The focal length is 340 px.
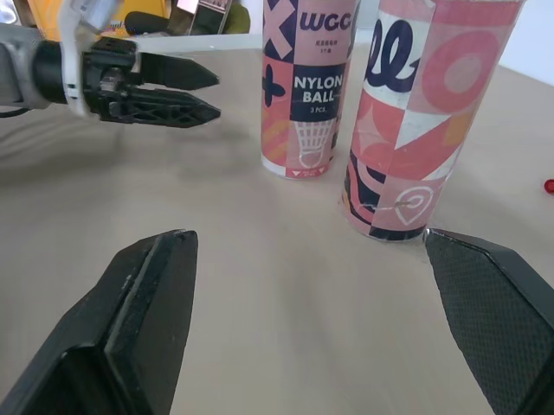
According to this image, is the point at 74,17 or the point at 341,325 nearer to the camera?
the point at 341,325

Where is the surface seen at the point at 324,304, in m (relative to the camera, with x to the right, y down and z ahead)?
(0.026, 0.053, 0.188)

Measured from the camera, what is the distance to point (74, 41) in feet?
0.763

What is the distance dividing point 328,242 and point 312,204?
0.136ft

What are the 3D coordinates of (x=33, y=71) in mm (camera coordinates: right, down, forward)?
(-180, -101, 246)

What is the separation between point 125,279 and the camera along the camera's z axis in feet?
0.215

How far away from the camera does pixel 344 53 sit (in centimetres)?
23.0

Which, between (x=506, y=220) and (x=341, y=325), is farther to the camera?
(x=506, y=220)

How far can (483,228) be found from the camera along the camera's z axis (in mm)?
242

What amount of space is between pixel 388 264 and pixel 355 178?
0.193 ft

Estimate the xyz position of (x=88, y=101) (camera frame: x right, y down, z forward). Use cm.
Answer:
(-14.4, -8.2, 25.5)

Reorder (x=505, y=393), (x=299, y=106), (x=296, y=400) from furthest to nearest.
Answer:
(x=299, y=106) → (x=296, y=400) → (x=505, y=393)

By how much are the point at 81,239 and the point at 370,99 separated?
0.199 metres

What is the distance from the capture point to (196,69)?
32.5 centimetres

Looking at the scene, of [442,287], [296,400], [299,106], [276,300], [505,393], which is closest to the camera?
[505,393]

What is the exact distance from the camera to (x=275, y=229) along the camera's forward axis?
23.5 cm

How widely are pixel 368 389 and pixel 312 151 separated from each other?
17.3cm

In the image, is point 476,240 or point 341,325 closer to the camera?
point 476,240

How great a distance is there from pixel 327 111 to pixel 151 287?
0.702ft

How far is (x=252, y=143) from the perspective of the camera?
1.060 ft

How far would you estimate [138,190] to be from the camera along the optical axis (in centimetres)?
26.1

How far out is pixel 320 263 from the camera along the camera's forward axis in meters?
0.212

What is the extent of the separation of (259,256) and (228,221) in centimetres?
3.9
